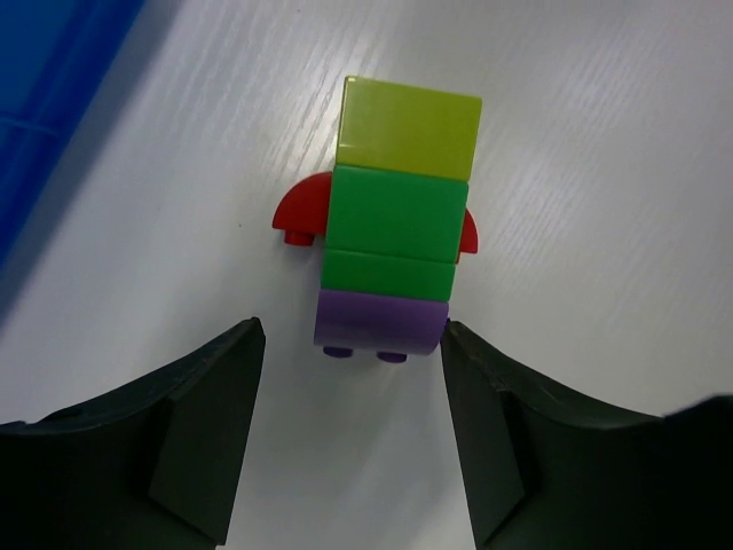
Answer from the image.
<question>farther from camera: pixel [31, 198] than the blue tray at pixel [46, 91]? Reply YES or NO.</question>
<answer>YES.</answer>
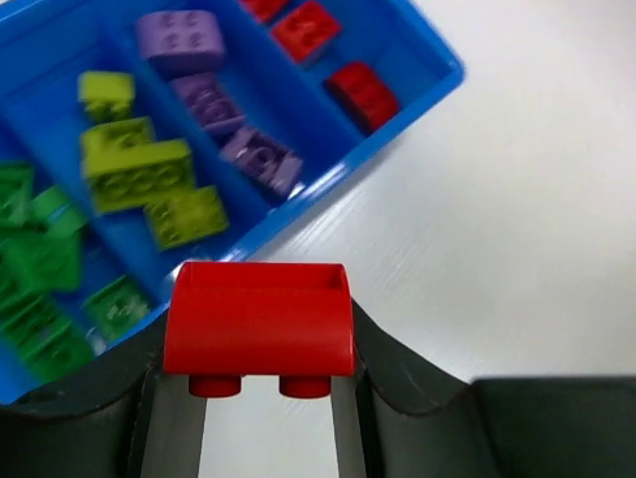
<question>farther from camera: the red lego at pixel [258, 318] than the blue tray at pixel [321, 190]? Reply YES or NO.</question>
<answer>NO.</answer>
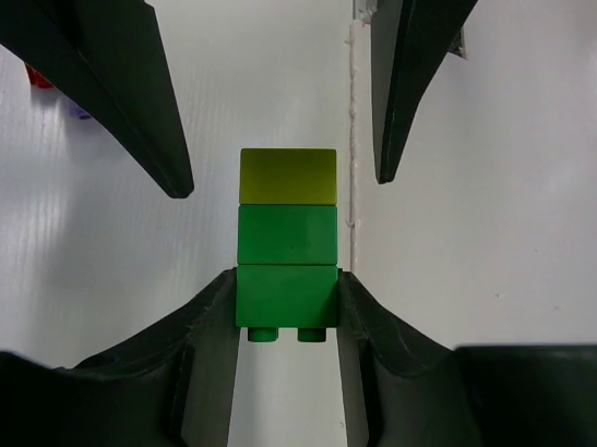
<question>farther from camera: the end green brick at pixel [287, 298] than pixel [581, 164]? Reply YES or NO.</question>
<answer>NO.</answer>
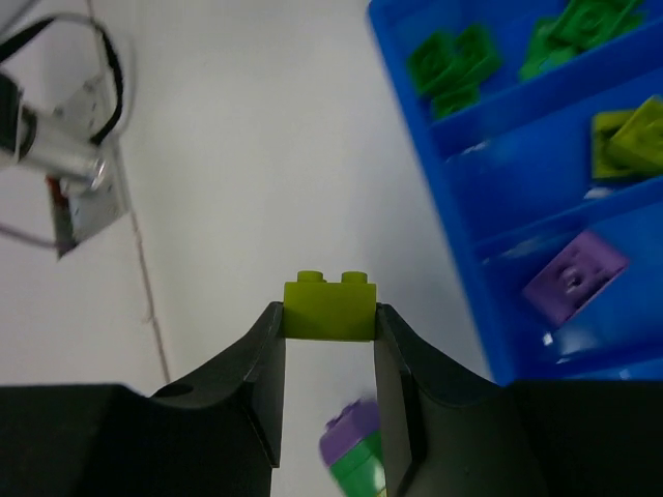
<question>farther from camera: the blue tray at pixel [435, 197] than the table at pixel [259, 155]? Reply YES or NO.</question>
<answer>NO.</answer>
